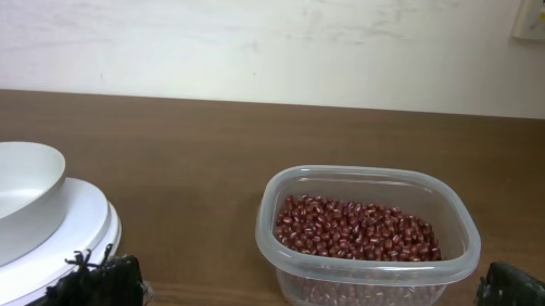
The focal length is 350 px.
What's the horizontal offset of the bowl near (18, 168) from the tool tip in this view?
Answer: left: 256 mm
How much more forward travel do the fingers need to be level with the bowl near (18, 168)?
Answer: 191 mm
